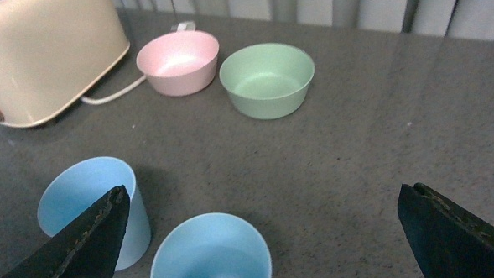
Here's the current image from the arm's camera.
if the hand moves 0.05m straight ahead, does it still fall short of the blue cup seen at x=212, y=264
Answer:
yes
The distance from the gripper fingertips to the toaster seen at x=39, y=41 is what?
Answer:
The toaster seen at x=39, y=41 sits 0.406m from the gripper's fingertips.
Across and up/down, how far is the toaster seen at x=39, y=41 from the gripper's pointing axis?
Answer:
Aligning the claw with the toaster seen at x=39, y=41 in the gripper's frame takes 0.240m to the left and 0.054m down.
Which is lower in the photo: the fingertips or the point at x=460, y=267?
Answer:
The point at x=460, y=267 is lower in the photo.
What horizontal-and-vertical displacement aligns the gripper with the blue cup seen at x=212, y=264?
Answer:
The planar move that aligns the end effector with the blue cup seen at x=212, y=264 is 0.020m to the left and 0.159m down.
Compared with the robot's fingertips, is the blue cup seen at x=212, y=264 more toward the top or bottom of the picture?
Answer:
The blue cup seen at x=212, y=264 is nearer the bottom of the picture than the robot's fingertips.
